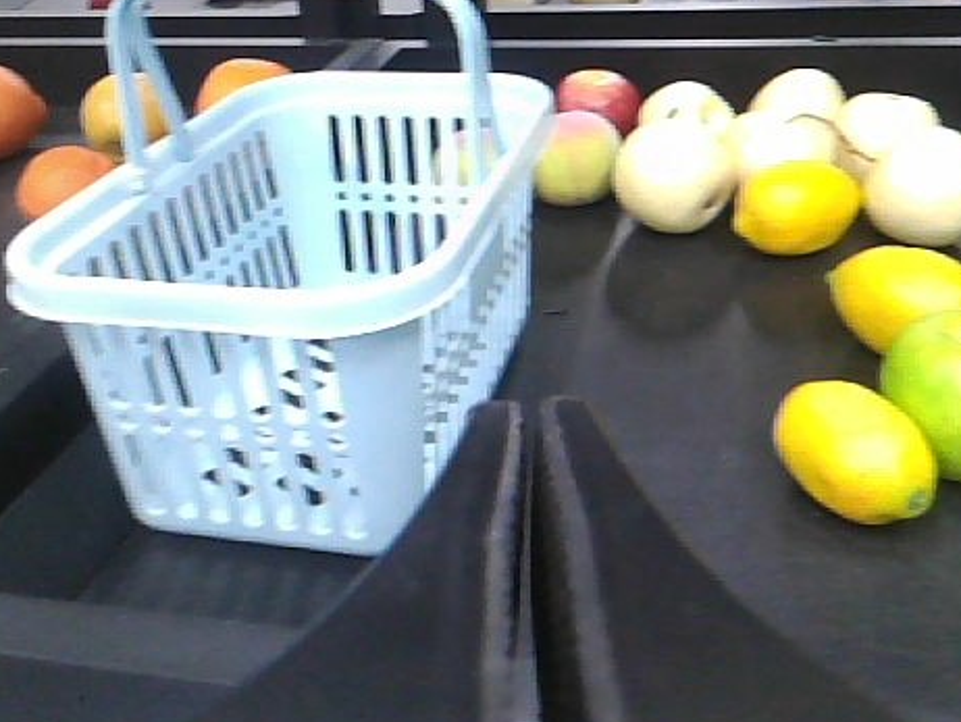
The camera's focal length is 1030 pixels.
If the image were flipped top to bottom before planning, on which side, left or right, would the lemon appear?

right

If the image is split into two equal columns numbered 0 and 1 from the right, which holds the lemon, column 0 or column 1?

column 0

